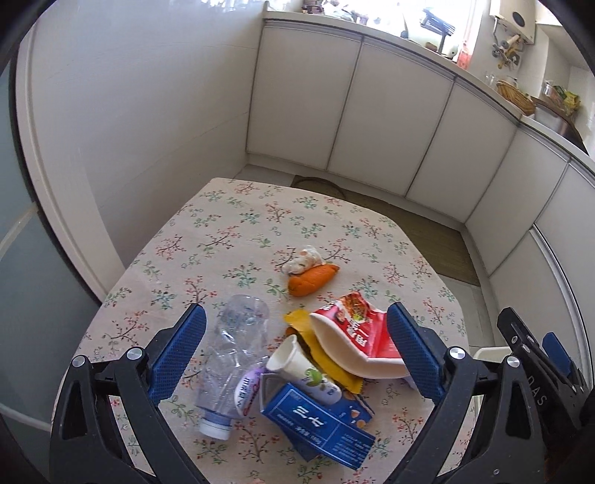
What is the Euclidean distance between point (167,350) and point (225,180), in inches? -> 19.8
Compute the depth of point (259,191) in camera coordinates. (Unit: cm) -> 48.9
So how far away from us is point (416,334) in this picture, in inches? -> 3.2
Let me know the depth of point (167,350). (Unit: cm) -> 6.9
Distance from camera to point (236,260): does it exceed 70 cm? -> Nope.
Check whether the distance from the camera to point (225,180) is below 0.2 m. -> Nope.
